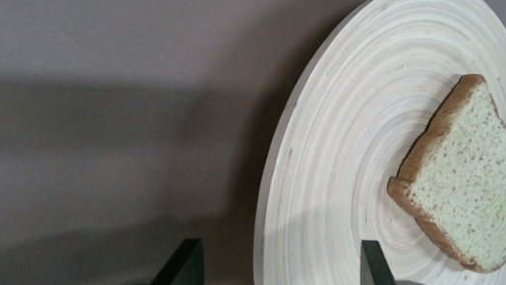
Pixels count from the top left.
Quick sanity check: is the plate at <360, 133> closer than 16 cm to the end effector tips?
yes
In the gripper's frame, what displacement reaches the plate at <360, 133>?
right: 1.8 in, then up: 2.0 in, then forward: 3.3 in
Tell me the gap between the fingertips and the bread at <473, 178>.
~7.7 in
